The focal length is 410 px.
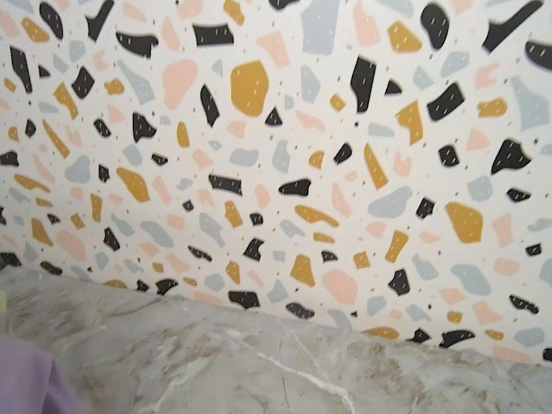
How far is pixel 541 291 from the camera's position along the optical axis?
19.38 inches

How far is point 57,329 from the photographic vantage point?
26.38 inches

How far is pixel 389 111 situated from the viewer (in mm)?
490

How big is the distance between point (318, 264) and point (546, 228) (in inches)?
12.29

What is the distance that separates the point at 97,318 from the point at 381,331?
0.452m

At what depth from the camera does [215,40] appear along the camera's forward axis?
540 millimetres

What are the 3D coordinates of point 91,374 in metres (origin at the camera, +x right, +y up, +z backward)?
(-0.247, -0.217, -0.580)

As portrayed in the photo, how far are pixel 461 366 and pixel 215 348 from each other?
35.2 centimetres

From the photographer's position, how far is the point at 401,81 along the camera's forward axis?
47.2 centimetres

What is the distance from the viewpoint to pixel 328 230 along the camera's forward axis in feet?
1.916

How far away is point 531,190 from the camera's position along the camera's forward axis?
1.494 feet

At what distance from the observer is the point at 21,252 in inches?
33.23

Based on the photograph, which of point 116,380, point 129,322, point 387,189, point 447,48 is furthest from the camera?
point 129,322

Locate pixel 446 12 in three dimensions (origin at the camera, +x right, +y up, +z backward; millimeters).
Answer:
(181, 190, -430)

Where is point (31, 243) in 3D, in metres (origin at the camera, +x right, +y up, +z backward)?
(-0.441, -0.068, -0.823)

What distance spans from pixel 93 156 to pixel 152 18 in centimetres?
23.0

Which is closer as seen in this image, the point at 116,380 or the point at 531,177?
the point at 531,177

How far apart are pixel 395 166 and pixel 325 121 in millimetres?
103

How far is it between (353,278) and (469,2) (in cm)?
35.7

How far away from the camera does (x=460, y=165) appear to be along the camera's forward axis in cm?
47.7

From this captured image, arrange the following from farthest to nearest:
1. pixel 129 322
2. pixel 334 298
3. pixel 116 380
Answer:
pixel 129 322 → pixel 334 298 → pixel 116 380

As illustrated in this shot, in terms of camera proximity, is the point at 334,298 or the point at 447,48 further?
the point at 334,298

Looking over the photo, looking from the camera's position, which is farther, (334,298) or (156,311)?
(156,311)
